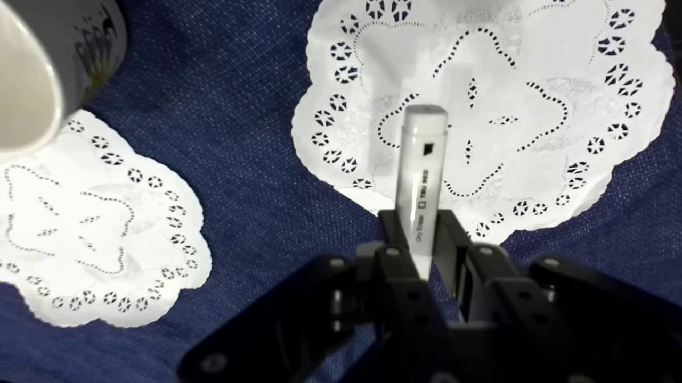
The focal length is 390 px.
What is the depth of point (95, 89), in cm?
21.4
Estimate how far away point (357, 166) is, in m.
0.293
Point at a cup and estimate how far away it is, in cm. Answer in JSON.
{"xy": [62, 35], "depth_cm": 17.6}
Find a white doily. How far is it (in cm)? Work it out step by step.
Pixel: (545, 72)
Endpoints: (292, 121), (662, 121)
Size in pixels = 662 - 292 = 370 px
Real size ≈ 24.8 cm
Depth = focal length × real size / size in pixels = 390 × 24.8 / 370 = 26.1 cm
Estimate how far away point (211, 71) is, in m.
0.252
